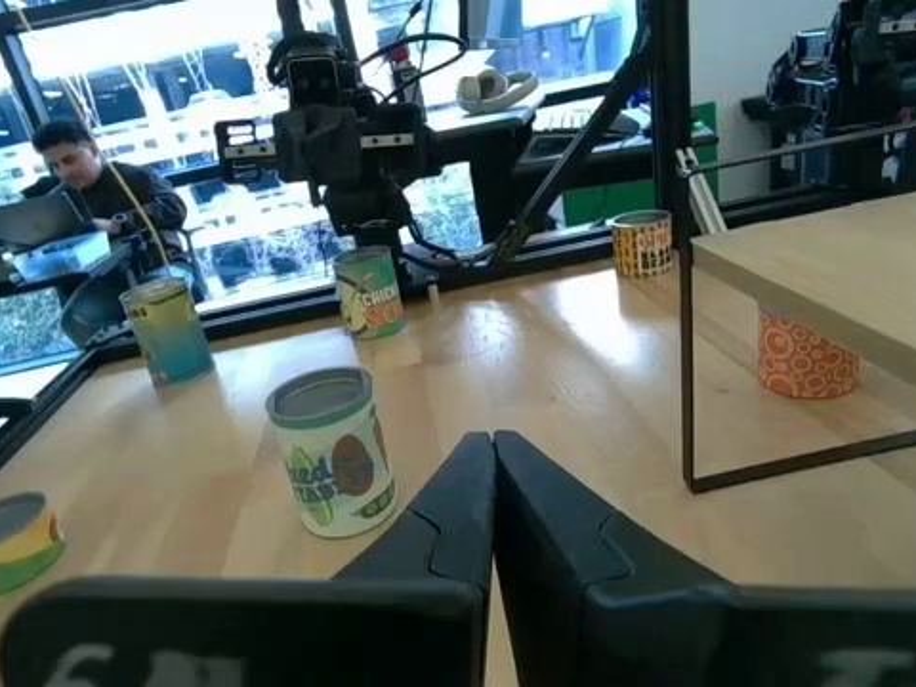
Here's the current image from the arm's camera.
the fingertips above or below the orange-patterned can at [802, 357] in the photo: below
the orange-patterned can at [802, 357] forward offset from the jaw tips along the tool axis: 28.5 centimetres
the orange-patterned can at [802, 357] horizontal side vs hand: right
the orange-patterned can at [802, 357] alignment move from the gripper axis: 23.6 centimetres to the right, 8.8 centimetres down
